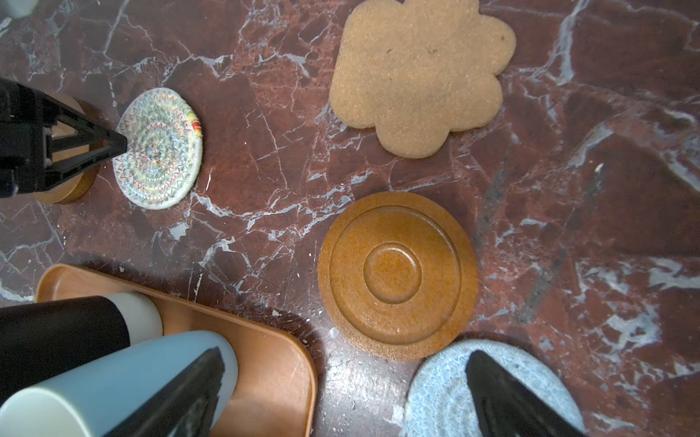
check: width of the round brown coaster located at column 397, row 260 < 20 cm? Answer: yep
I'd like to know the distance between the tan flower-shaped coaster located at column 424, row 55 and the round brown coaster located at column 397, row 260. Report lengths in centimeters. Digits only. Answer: 13.8
